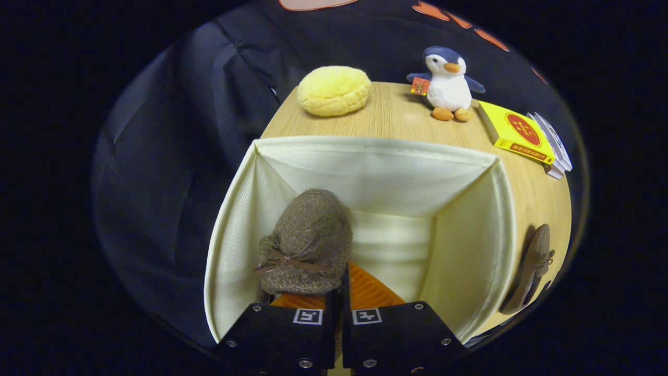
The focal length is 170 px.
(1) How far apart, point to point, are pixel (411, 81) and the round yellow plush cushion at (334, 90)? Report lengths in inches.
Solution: ~7.4 in
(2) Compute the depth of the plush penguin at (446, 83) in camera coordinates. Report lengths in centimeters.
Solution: Depth: 23.4 cm.
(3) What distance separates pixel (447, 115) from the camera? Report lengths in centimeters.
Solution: The camera is 29.4 cm from pixel (447, 115).
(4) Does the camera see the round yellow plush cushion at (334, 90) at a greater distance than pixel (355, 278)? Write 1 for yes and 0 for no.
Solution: 1
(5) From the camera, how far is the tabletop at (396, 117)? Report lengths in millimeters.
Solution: It's about 333 mm away.
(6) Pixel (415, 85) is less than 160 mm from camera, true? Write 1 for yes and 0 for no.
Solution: 0
